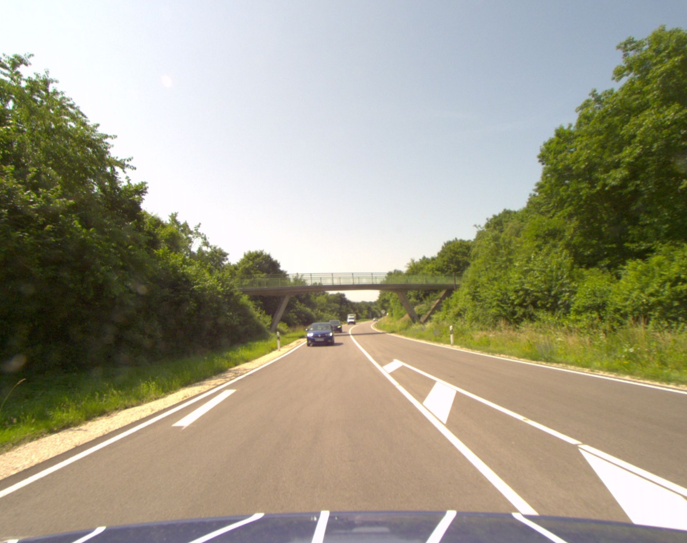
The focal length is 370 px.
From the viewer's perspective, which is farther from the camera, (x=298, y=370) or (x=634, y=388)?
(x=298, y=370)

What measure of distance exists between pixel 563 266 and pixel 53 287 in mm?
22157

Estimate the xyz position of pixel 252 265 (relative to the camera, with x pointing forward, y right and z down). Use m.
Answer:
(51.98, -12.80, -0.62)

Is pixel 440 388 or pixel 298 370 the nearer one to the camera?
pixel 440 388

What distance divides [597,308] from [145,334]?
1947 cm

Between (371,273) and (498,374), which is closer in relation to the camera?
(498,374)

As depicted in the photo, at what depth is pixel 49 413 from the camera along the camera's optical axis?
21.2ft

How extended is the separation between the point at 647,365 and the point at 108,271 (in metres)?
16.6

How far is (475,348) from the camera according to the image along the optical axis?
18.4 m

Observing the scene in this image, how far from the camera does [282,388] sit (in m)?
9.30

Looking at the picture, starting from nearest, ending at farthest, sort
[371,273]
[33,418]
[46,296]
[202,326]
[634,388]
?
[33,418] < [634,388] < [46,296] < [202,326] < [371,273]

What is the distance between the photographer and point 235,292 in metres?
31.9

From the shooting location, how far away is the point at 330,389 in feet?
28.5

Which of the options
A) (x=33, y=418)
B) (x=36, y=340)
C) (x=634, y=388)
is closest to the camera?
(x=33, y=418)

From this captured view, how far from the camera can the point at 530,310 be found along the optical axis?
844 inches

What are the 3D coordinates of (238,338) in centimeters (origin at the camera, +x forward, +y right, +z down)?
(2695, -788, 503)

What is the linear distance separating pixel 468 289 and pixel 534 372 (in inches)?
869

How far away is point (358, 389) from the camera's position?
8.62 meters

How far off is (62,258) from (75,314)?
2341 mm

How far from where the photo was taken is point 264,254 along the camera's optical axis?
54822 millimetres

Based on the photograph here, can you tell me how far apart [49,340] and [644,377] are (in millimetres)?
16767

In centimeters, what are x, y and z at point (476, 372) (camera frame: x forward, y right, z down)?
(1087, 387, 299)

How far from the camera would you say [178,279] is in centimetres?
1873
